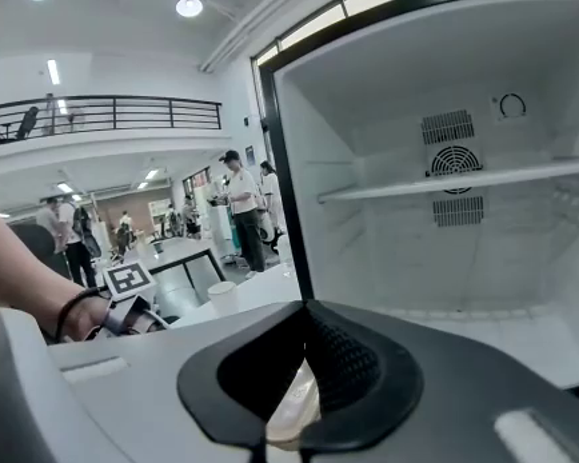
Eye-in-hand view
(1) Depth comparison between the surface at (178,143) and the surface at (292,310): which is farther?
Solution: the surface at (178,143)
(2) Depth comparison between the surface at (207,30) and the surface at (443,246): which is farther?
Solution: the surface at (207,30)
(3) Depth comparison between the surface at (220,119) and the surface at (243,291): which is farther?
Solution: the surface at (220,119)
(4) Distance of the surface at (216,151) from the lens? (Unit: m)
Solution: 4.92 metres
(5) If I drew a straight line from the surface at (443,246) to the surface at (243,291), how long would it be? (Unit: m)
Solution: 0.62 metres
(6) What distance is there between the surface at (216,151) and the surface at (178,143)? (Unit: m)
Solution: 1.08 metres
